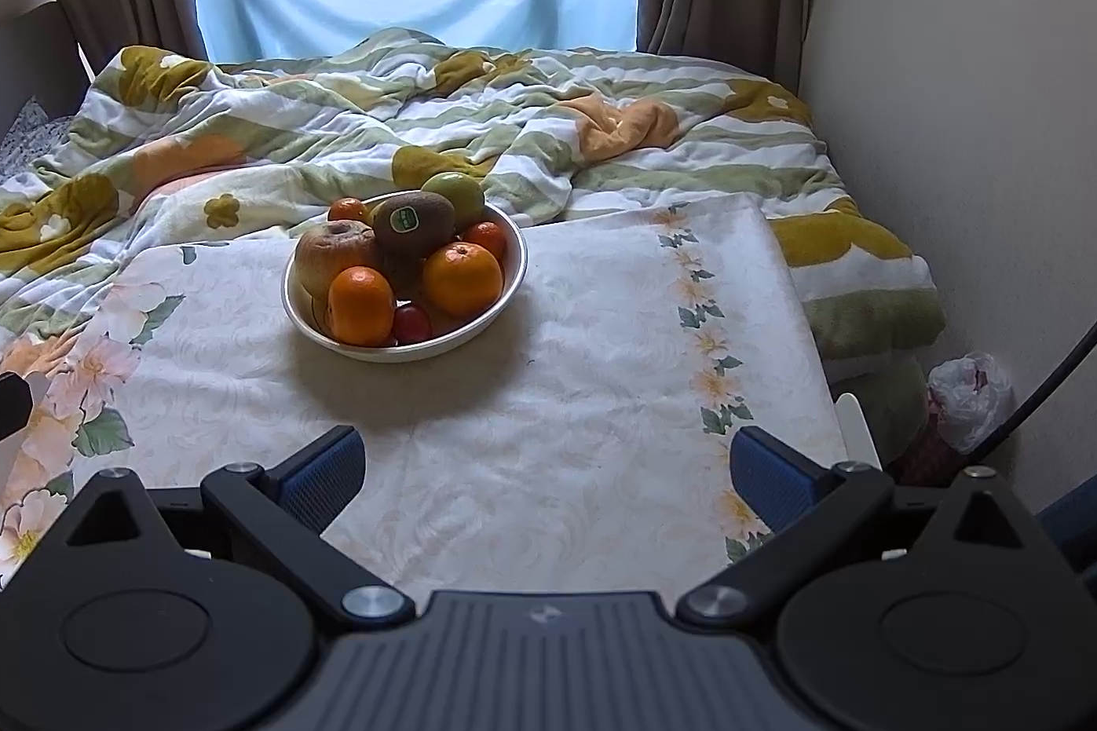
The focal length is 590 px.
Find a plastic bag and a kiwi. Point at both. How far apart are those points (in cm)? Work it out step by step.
Plastic bag: pixel (968, 390), depth: about 67.3 cm
Kiwi: pixel (415, 223), depth: about 41.7 cm
Difference across the image: about 73.2 cm
Depth difference = 67.3 - 41.7 = 25.6 cm
Straight-line distance = sqrt(difference across the image^2 + depth difference^2) = sqrt(73.2^2 + 25.6^2) = 77.5 cm
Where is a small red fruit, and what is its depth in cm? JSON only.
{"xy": [410, 326], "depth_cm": 40.2}
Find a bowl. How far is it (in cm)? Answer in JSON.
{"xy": [297, 301], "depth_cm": 42.2}
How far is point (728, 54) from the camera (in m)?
1.416
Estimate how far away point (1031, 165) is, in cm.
57.8
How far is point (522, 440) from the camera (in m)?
0.364
